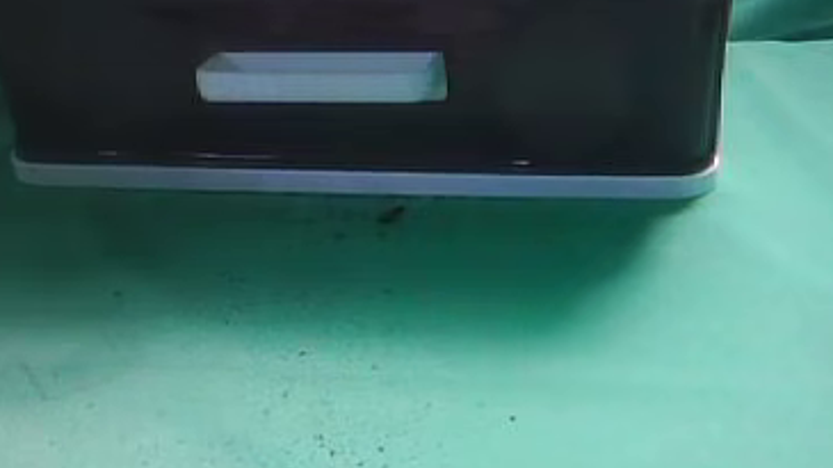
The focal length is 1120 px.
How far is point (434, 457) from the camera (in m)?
0.35
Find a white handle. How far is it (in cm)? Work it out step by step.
Location: (233, 78)
Endpoints: (197, 78), (446, 78)
Apparent size = 446 − 197 = 249 px
Actual size ≈ 10.0 cm
Depth = focal length × actual size ÷ apparent size = 1120 × 10.0 ÷ 249 = 45.0 cm
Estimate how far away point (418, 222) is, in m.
0.47
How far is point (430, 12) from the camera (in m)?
0.45
